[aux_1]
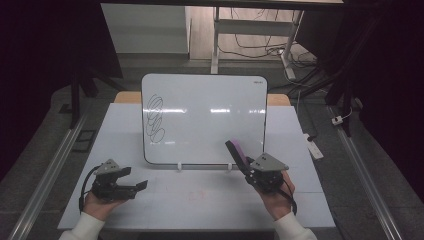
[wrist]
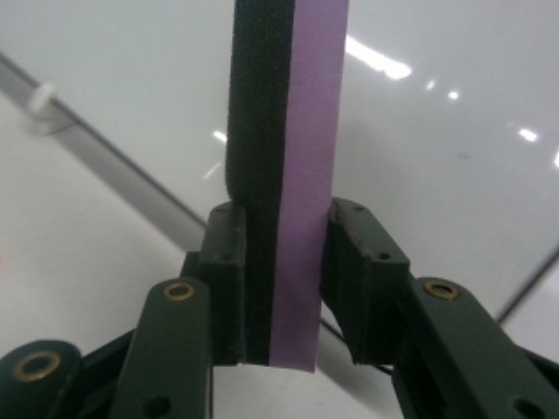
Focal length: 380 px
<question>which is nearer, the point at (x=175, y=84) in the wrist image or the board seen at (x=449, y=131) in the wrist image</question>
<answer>the board seen at (x=449, y=131) in the wrist image</answer>
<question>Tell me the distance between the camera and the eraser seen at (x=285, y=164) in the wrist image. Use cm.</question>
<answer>around 9.0 centimetres</answer>
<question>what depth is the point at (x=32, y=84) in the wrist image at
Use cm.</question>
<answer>around 24.5 centimetres</answer>
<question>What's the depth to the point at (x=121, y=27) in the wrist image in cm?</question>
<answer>around 22.2 centimetres</answer>
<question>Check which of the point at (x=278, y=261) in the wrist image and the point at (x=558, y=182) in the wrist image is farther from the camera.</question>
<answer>the point at (x=558, y=182) in the wrist image</answer>
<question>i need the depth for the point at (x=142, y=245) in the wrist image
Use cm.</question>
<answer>around 21.9 centimetres</answer>
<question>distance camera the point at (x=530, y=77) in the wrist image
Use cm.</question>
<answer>around 16.3 centimetres</answer>
